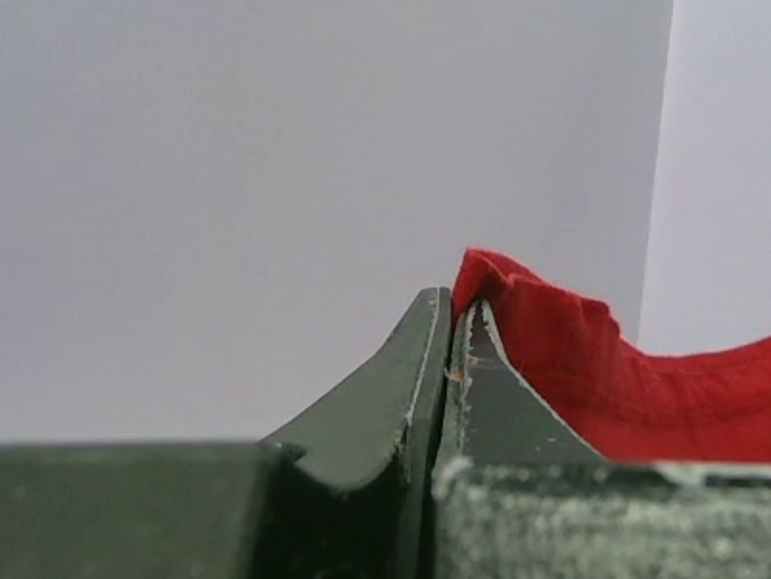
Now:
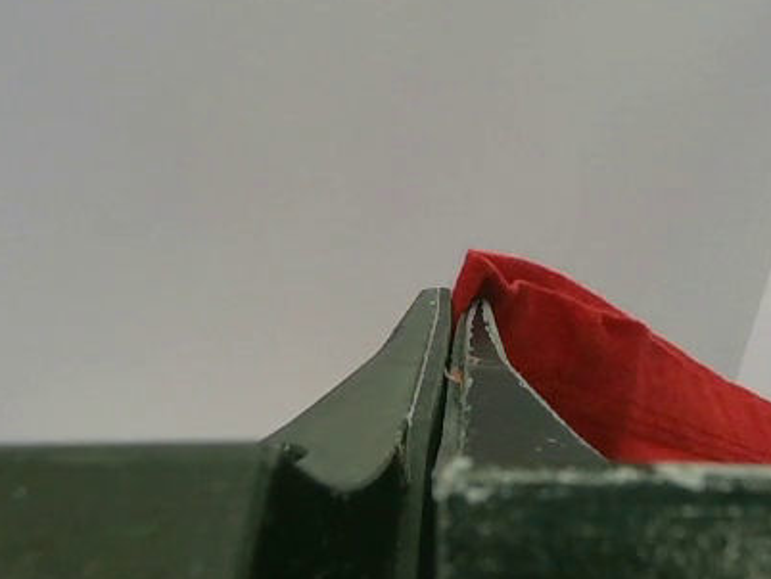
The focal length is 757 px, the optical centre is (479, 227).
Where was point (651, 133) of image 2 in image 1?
[505, 162]
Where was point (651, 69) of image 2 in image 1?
[494, 104]
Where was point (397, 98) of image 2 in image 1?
[254, 167]
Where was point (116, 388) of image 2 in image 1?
hidden
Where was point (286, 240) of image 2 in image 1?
[165, 324]
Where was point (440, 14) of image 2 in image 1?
[281, 81]
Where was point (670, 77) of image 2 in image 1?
[513, 108]
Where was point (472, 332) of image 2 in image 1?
on the gripper
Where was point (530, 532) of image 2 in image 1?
on the gripper
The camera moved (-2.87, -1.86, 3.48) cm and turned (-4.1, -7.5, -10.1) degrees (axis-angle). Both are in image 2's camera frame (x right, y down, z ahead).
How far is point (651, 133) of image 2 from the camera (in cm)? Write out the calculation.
Same point in image 1: (505, 162)
Lens distortion: small
Without the rotation = (505, 162) rotated by (4.1, 7.5, 10.1) degrees = (622, 120)
Disparity in x = 622 − 651 = -29 px
Pixels from centre = 622 − 479 = 143 px
Depth = (focal length × move right − pixels from centre × move ahead) / disparity = (757 × (-2.87) − 143 × 3.48) / (-29) = (-2172.59 − 497.64) / (-29) = -2670.23 / (-29) = 92.1 cm
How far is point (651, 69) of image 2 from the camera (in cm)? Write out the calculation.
Same point in image 1: (494, 104)
Lens distortion: small
Without the rotation = (494, 104) rotated by (4.1, 7.5, 10.1) degrees = (621, 59)
Disparity in x = 621 − 651 = -30 px
Pixels from centre = 621 − 479 = 142 px
Depth = (focal length × move right − pixels from centre × move ahead) / disparity = (757 × (-2.87) − 142 × 3.48) / (-30) = (-2172.59 − 494.16) / (-30) = -2666.75 / (-30) = 88.9 cm
